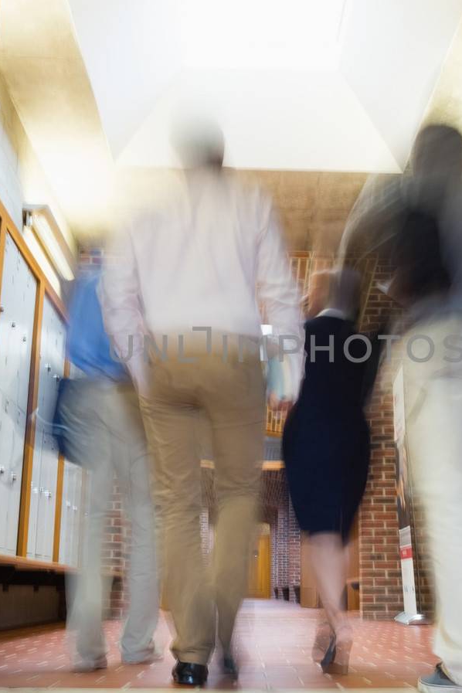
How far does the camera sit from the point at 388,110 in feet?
19.8

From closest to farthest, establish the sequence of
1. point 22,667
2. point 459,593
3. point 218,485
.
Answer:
1. point 459,593
2. point 218,485
3. point 22,667

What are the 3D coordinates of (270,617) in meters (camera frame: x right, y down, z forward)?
(0.37, 2.56, 8.33)

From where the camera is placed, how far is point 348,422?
10.2 feet

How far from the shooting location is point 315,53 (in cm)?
578

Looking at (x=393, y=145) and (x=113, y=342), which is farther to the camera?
(x=393, y=145)

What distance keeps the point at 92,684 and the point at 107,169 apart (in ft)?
16.9

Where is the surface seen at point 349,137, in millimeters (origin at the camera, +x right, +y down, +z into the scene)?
(869, -1532, 6405)

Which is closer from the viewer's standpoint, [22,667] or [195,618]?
[195,618]

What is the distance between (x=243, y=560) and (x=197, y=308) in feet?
2.35

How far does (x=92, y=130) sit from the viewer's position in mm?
6483

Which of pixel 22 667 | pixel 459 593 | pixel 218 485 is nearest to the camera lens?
pixel 459 593

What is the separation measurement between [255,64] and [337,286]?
322 centimetres

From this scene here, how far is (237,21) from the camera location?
5355mm

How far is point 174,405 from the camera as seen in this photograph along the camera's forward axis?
2562 mm

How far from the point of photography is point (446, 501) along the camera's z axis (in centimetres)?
221

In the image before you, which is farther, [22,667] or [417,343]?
[22,667]

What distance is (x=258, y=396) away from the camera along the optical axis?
8.25 feet

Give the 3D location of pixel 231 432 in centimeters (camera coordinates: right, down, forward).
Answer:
(0, 24, 250)

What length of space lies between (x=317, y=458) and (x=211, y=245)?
0.93 metres

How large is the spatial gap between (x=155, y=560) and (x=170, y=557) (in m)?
0.84

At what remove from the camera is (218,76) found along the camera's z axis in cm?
599

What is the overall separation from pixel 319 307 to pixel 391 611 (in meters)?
4.90
